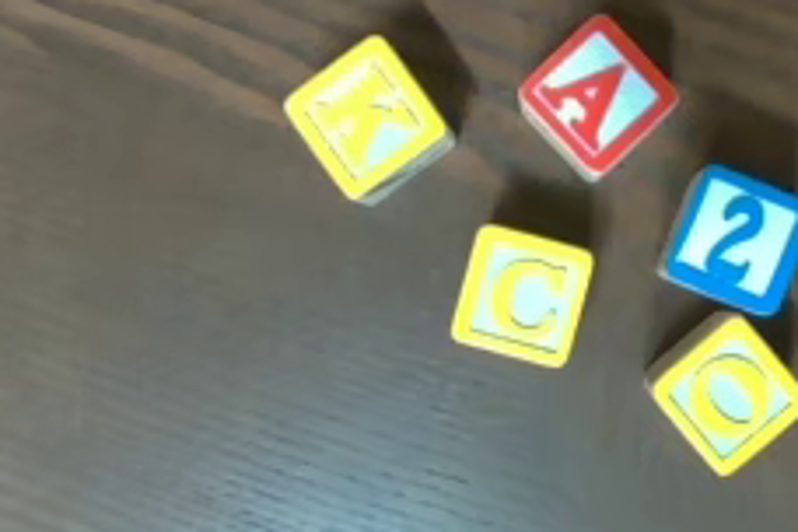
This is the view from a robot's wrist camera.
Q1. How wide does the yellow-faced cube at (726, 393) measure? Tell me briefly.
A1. 1.1 inches or so.

